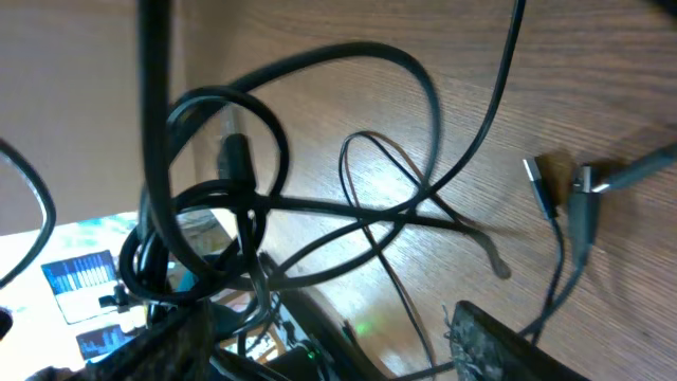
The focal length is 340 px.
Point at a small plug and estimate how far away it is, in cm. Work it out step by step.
Location: (544, 200)
Endpoints: (526, 159), (552, 218)
Apparent span = sqrt((552 - 526)^2 + (218 - 159)^2) = 64 px
Physical span: about 3.5 cm
Distance from the camera = focal length * physical span / apparent span = 340 * 3.5 / 64 = 18.6 cm
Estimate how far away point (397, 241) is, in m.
0.29
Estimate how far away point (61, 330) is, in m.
2.22
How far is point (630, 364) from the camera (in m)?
0.17
